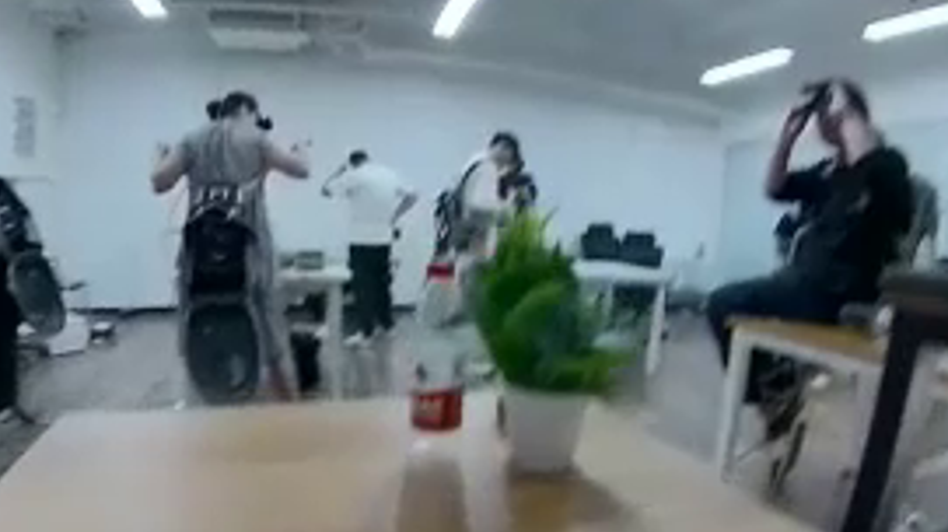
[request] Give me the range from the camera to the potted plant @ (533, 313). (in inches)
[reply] Depth: 20.3 in.
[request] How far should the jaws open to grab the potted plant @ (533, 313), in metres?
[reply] Somewhere near 0.113 m.
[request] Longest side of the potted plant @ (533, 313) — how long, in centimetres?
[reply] around 25.6 cm
